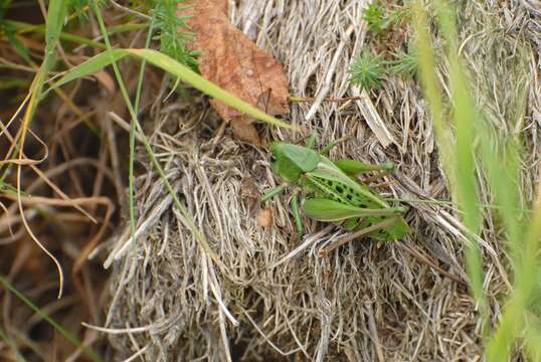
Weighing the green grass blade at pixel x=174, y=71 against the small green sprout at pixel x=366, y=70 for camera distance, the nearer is the green grass blade.
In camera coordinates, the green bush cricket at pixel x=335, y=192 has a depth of 0.239 m.
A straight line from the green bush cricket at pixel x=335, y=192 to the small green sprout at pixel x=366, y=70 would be 0.030 m long.
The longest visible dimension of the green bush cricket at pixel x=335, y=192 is 0.036 m.
